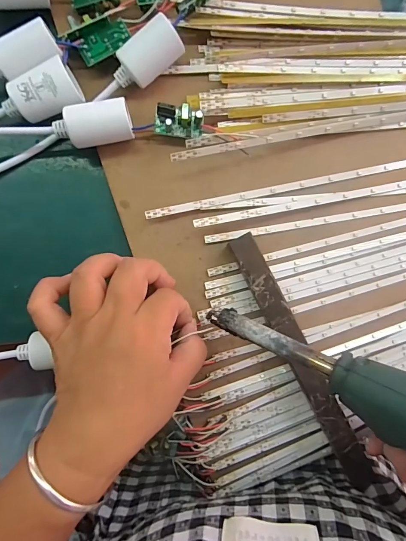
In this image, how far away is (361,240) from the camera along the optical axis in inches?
10.74

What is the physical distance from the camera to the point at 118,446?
19.5 cm

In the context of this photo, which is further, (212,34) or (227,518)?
(212,34)

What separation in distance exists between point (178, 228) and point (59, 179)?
98 mm

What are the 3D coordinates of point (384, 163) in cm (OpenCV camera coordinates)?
(15.5, -9.1, 27.5)

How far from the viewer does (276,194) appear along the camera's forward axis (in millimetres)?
270

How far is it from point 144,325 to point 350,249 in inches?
7.06

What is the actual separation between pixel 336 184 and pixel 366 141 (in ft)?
0.154

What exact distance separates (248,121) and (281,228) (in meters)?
0.088

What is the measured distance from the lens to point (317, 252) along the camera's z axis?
27.2cm

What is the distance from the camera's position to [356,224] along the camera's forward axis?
274mm

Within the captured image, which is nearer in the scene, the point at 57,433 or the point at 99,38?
the point at 57,433

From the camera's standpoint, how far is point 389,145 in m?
0.277

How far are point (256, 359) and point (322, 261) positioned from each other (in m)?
0.097

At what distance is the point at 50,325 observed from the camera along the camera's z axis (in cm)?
22.1

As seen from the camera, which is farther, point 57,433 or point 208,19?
point 208,19

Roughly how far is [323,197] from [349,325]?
0.108m

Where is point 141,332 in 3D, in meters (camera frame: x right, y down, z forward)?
(-0.035, 0.038, 0.204)

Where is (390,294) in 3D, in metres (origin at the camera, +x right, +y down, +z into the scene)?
(0.160, 0.020, 0.272)

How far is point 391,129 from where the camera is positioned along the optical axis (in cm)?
27.7

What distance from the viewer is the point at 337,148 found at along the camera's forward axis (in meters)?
0.274
